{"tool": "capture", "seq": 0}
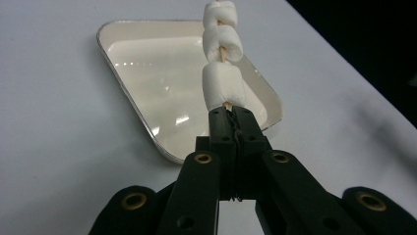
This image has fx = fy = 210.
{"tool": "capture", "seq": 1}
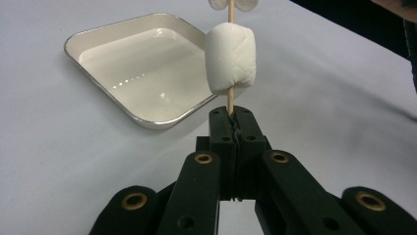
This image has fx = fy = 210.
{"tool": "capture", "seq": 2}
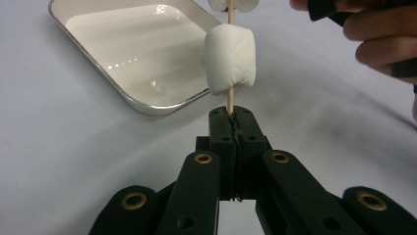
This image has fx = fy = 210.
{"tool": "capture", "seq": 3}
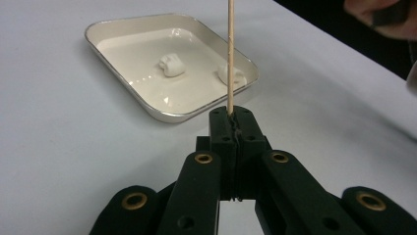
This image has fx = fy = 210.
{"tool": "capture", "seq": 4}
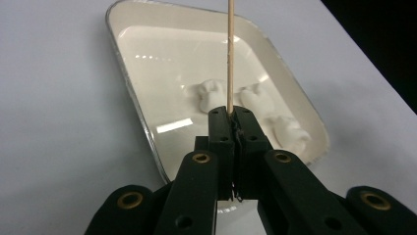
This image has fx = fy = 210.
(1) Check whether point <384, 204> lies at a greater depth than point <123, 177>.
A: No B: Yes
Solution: A
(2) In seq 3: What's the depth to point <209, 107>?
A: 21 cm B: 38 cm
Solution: A
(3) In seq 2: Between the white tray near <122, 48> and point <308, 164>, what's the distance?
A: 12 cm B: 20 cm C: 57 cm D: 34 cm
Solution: B
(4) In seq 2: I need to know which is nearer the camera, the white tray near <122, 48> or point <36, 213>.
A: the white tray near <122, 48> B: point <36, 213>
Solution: B
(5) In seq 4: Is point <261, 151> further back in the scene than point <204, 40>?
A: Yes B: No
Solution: B
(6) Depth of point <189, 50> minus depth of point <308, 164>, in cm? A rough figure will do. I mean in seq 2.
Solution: 4 cm
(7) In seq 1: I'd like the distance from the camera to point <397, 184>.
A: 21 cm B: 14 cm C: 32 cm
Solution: A
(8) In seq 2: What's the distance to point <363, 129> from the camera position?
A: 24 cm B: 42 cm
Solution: A
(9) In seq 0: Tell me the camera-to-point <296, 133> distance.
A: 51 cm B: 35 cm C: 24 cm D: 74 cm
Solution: C
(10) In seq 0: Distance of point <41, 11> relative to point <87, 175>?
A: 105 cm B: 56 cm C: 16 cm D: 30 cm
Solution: C
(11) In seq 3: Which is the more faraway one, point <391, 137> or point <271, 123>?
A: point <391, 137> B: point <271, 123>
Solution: A
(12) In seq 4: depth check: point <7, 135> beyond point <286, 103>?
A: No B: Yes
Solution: A
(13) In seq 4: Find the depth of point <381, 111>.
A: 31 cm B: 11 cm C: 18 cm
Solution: A
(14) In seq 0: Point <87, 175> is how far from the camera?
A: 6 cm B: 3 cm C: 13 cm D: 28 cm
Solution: C
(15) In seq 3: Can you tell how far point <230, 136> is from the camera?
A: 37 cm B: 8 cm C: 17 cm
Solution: B
